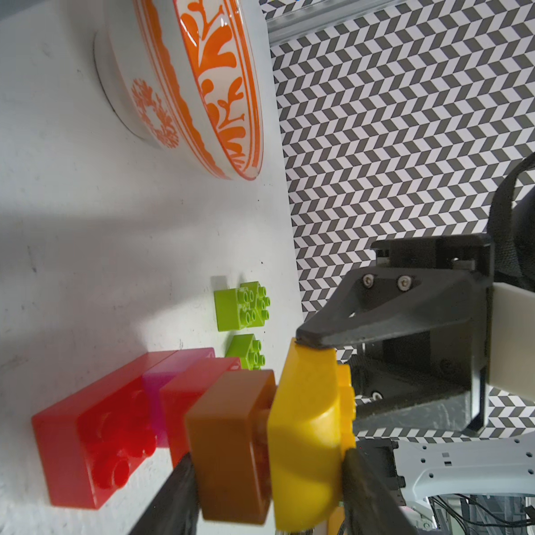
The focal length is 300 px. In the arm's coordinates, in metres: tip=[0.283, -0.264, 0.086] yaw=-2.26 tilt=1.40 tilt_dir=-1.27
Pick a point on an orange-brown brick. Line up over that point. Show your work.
Orange-brown brick: at (231, 453)
Going straight down, the gripper lands at: (125, 458)
Error right in the image ≈ -0.021 m (measured parallel to the ground, though from here the point appears right of the landing spot)
Error up in the image ≈ 0.001 m
Image right, in the arm's axes = (cos(yaw), sin(yaw)) = (cos(-2.26), sin(-2.26)) = (-0.636, -0.772)
Image up, in the arm's axes = (-sin(yaw), cos(yaw)) = (0.772, -0.636)
Move = error right × image right + error up × image up = -0.021 × (-0.636, -0.772) + 0.001 × (0.772, -0.636) = (0.014, 0.016) m
Goal = tip + move = (0.283, -0.264) + (0.014, 0.016) = (0.297, -0.248) m
Length of the move = √(0.014² + 0.016²) = 0.021 m
Lined up to begin with (within 0.02 m)? 0.021 ≥ 0.02, so no
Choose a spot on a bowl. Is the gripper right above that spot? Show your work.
Bowl: at (126, 70)
Going straight down, the gripper lands at: (125, 458)
Error right in the image ≈ -0.053 m
Error up in the image ≈ 0.132 m
Image right, in the arm's axes = (cos(yaw), sin(yaw)) = (cos(-2.26), sin(-2.26)) = (-0.636, -0.772)
Image up, in the arm's axes = (-sin(yaw), cos(yaw)) = (0.772, -0.636)
Move = error right × image right + error up × image up = -0.053 × (-0.636, -0.772) + 0.132 × (0.772, -0.636) = (0.136, -0.043) m
Goal = tip + move = (0.283, -0.264) + (0.136, -0.043) = (0.419, -0.307) m
Length of the move = √(0.136² + (-0.043)²) = 0.143 m
Lined up (within 0.02 m)? 0.143 ≥ 0.02, so no
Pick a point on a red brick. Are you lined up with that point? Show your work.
Red brick: at (89, 445)
Going straight down, the gripper lands at: (125, 458)
Error right in the image ≈ -0.015 m
Error up in the image ≈ 0.004 m
Image right, in the arm's axes = (cos(yaw), sin(yaw)) = (cos(-2.26), sin(-2.26)) = (-0.636, -0.772)
Image up, in the arm's axes = (-sin(yaw), cos(yaw)) = (0.772, -0.636)
Move = error right × image right + error up × image up = -0.015 × (-0.636, -0.772) + 0.004 × (0.772, -0.636) = (0.013, 0.009) m
Goal = tip + move = (0.283, -0.264) + (0.013, 0.009) = (0.296, -0.255) m
Length of the move = √(0.013² + 0.009²) = 0.016 m
Lined up (within 0.02 m)? 0.016 < 0.02, so yes
